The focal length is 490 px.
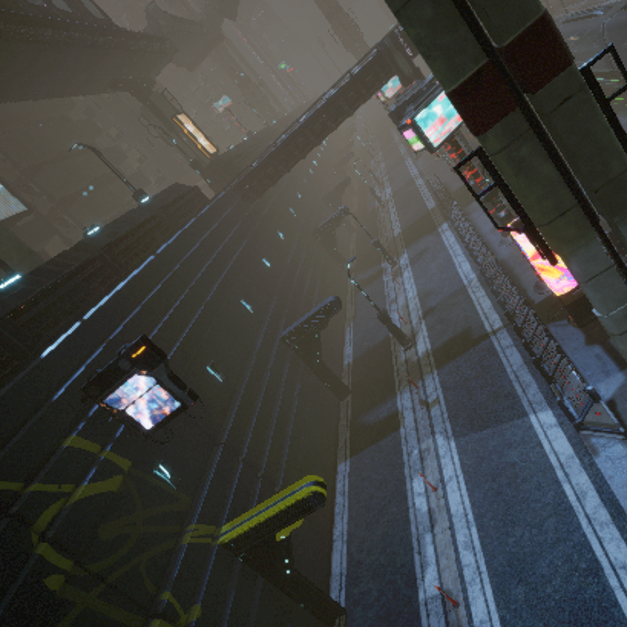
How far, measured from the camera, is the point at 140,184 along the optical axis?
152ft

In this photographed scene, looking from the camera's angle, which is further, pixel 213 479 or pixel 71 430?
pixel 213 479

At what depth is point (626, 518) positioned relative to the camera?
1154cm

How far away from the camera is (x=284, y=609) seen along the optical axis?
1471 cm

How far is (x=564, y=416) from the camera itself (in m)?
15.1

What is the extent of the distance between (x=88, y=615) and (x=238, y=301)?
1554cm

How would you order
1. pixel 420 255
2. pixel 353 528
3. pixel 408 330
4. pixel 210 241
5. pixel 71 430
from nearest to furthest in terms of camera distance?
pixel 71 430 < pixel 353 528 < pixel 210 241 < pixel 408 330 < pixel 420 255

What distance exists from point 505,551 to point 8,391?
13421 millimetres

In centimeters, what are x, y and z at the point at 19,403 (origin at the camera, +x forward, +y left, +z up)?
(1187, 702, -218)

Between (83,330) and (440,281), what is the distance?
20178 millimetres

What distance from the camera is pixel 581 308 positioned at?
1720cm

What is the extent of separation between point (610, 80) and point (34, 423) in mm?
34546

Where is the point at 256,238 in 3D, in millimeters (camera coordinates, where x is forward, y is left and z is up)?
(30548, 3452, 4588)

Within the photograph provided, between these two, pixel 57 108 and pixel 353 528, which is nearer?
pixel 353 528

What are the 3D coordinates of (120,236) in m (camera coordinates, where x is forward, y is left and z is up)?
(20.43, 7.88, 3.10)

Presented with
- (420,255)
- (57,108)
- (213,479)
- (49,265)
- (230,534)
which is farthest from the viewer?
(57,108)

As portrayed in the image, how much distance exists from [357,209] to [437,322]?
124 feet

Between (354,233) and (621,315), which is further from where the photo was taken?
(354,233)

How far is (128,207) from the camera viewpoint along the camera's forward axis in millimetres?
44829

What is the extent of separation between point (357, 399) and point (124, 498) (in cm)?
1433

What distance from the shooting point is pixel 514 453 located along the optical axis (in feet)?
50.6

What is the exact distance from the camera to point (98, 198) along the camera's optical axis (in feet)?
130

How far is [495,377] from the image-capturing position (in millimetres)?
18816
